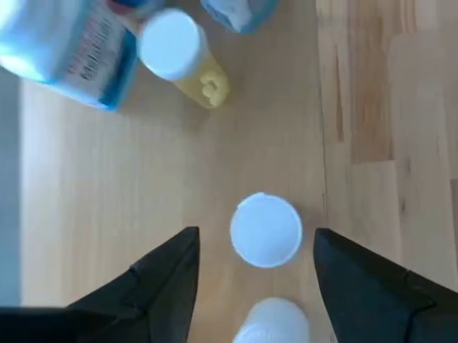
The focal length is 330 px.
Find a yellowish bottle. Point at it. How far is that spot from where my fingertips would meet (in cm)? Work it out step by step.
Where the fingertips would meet: pixel (263, 244), depth ≈ 11.0 cm
Yellowish bottle: pixel (173, 46), depth ≈ 13.8 cm
Ahead = object depth − fingertip depth = 13.8 − 11.0 = 2.8 cm
Right of the fingertips ≈ -3.5 cm
Down from the fingertips ≈ -7.8 cm
Total distance = √(ahead² + right² + down²) = √(2.8² + (-3.5)² + (-7.8)²) = 9.0 cm
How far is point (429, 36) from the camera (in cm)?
29.7
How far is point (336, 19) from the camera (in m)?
0.319
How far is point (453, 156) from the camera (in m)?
0.288
